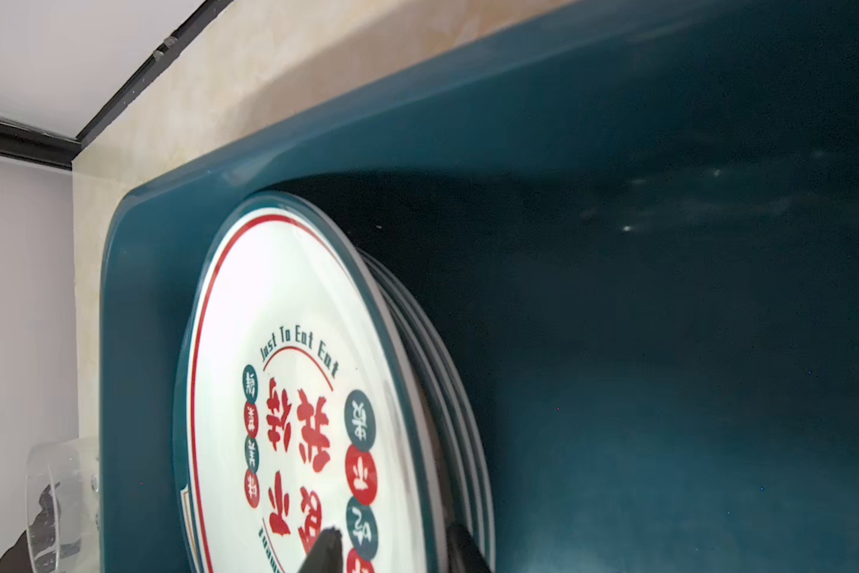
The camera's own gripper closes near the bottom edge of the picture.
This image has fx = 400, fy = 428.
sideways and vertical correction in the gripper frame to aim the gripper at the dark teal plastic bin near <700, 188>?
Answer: Move the gripper 82 millimeters right and 68 millimeters up.
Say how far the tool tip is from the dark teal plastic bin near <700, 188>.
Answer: 116 millimeters, roughly.
